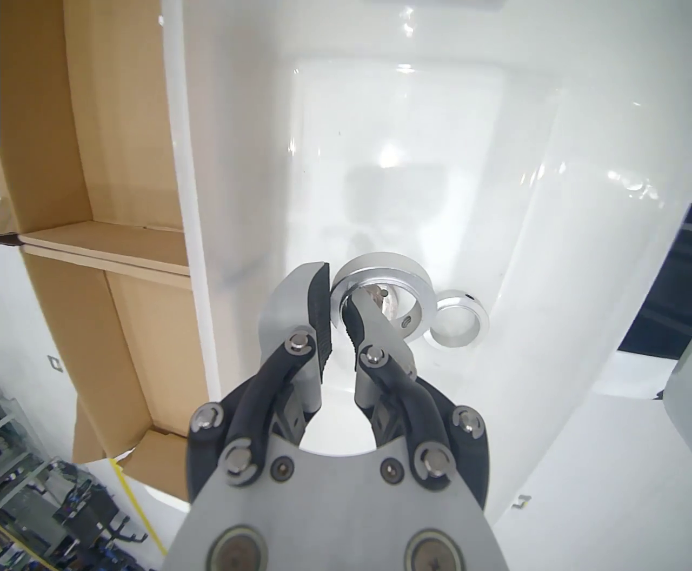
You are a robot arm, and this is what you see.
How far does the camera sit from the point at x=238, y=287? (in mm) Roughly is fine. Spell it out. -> one hundred sixty-four millimetres
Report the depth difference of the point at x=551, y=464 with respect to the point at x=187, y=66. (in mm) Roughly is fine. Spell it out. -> nine hundred sixteen millimetres
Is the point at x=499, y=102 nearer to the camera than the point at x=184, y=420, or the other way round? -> the point at x=499, y=102
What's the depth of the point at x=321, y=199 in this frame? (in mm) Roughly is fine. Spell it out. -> one hundred ninety-five millimetres
